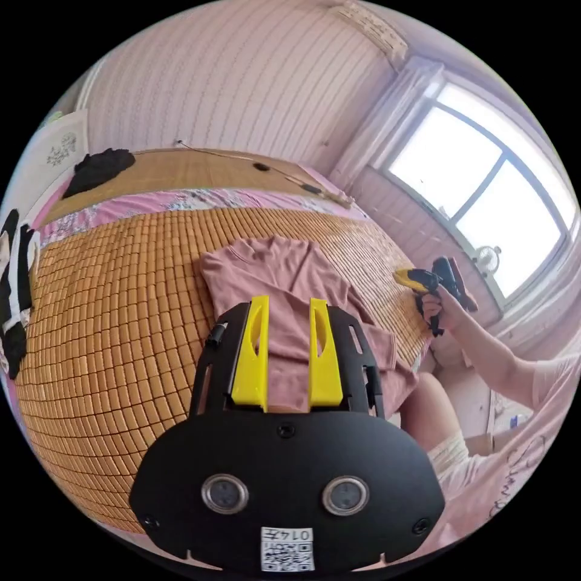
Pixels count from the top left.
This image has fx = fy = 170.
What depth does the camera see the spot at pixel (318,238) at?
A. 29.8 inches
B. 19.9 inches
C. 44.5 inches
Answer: A
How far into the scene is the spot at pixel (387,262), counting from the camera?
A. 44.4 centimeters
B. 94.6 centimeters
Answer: B
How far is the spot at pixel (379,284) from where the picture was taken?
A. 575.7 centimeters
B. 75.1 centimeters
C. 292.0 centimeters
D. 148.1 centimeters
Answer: B
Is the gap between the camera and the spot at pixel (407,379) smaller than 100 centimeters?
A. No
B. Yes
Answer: B
